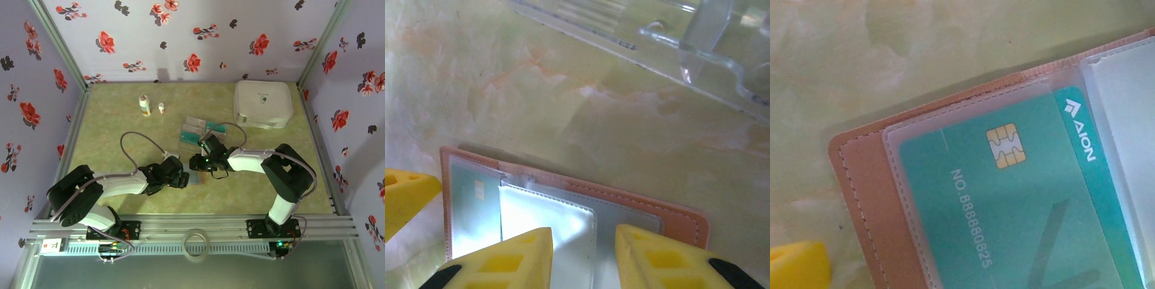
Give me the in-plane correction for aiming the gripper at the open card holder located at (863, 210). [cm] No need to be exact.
left: 4, up: 0
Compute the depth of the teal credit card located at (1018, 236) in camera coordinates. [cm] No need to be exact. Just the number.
10
